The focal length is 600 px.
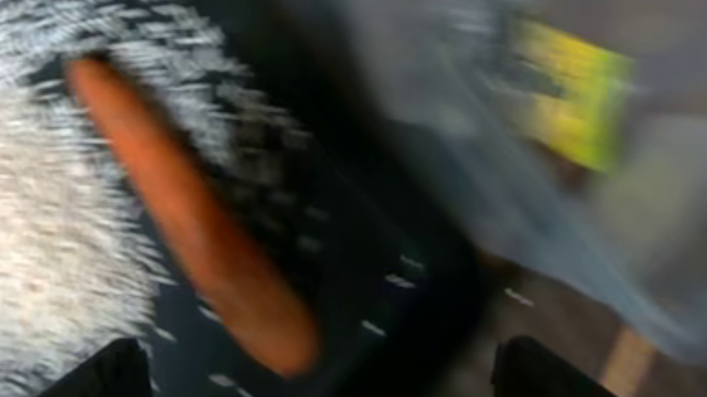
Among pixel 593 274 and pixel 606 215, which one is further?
pixel 606 215

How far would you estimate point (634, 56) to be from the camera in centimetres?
28.6

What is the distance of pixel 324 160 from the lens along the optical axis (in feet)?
0.79

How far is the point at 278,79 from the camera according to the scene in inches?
9.04

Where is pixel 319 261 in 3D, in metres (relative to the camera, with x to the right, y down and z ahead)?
(-0.014, 0.025, 0.242)

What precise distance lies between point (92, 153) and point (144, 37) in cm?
4.6

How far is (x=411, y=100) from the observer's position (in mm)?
204

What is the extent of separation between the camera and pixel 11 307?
0.669ft

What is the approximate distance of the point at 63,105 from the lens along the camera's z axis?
0.20 metres

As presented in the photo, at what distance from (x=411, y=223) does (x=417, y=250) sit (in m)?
0.01

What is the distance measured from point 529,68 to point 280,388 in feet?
0.57

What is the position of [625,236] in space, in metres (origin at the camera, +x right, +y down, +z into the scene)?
(0.105, 0.014, 0.240)

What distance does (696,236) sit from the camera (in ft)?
0.72

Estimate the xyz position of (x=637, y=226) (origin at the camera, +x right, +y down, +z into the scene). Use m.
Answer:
(0.110, 0.011, 0.240)

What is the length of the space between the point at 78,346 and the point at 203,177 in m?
0.07

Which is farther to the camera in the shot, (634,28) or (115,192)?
(634,28)

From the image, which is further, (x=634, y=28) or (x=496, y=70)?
(x=634, y=28)

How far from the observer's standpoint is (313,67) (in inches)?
9.20

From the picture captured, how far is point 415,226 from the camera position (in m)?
0.26

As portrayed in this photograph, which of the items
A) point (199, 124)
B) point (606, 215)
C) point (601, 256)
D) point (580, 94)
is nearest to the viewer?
point (601, 256)

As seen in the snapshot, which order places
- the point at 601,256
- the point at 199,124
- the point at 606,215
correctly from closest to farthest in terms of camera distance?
the point at 601,256, the point at 199,124, the point at 606,215

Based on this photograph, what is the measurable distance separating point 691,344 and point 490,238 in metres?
0.08

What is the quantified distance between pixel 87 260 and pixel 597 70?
0.775ft
